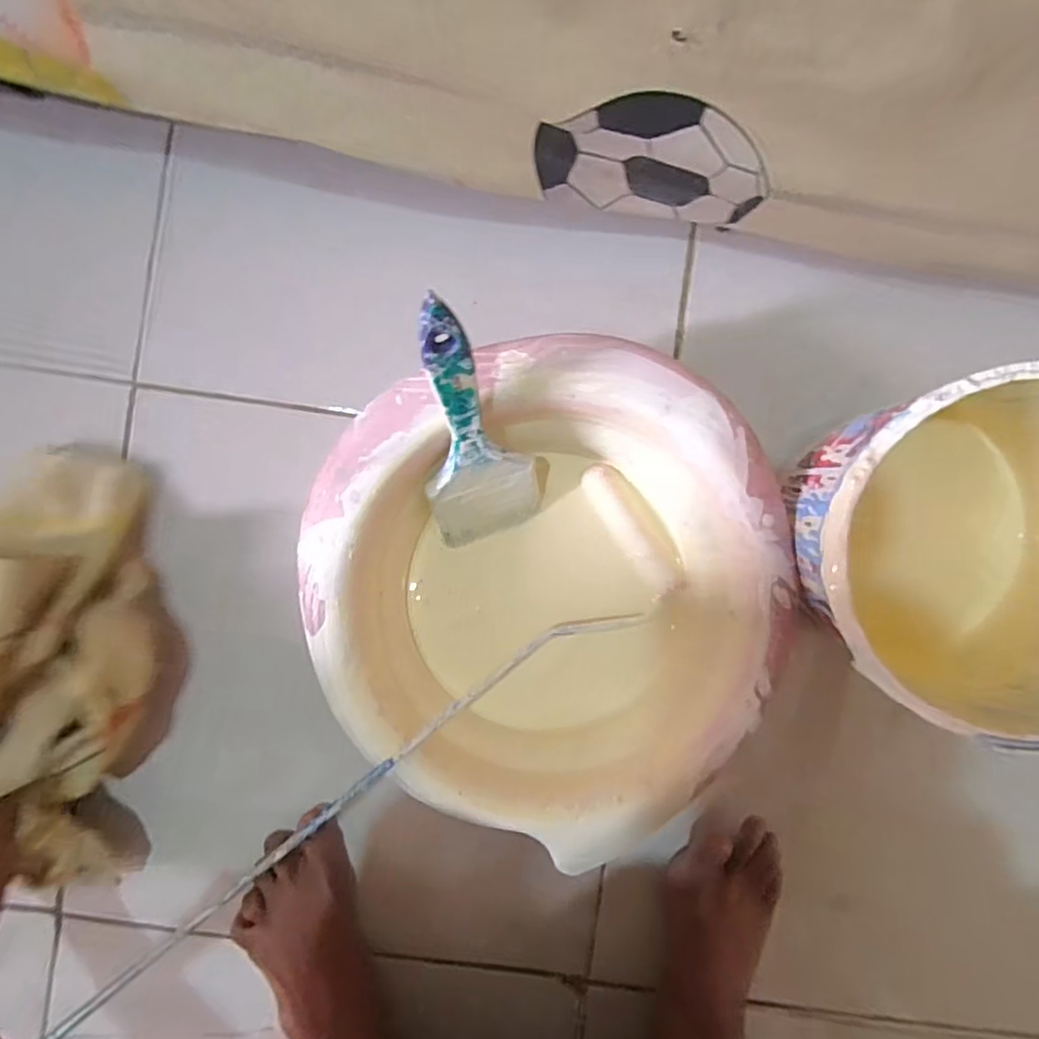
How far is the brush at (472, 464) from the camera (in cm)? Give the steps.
Edges: (428, 291), (513, 527)
Physical size parallel to the image plane: about 15.0 cm
Size in the image = sqrt((513 - 428)^2 + (527 - 291)^2) = 251 px
Focal length: about 640 px
Depth = focal length * physical size / size in the image = 640 * 15.0 / 251 = 38.2 cm
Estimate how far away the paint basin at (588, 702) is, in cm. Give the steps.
Edges: (574, 333), (574, 877)
Physical size parallel to the image plane: about 36.7 cm
Size in the image = 877 - 333 = 544 px
Depth = focal length * physical size / size in the image = 640 * 36.7 / 544 = 43.2 cm
